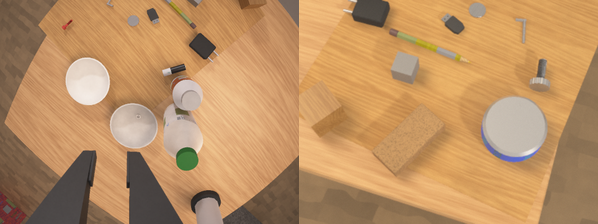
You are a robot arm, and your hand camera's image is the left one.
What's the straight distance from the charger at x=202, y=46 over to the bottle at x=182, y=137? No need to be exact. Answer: 0.20 m
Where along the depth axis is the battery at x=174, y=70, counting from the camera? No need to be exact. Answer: 0.38 m
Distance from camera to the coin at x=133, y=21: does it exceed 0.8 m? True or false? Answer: false
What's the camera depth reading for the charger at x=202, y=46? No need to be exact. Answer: 0.36 m
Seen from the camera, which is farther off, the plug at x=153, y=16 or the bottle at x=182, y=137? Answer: the plug
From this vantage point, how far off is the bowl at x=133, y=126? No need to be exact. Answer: 0.43 m
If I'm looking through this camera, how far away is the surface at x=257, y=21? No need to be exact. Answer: 0.34 m
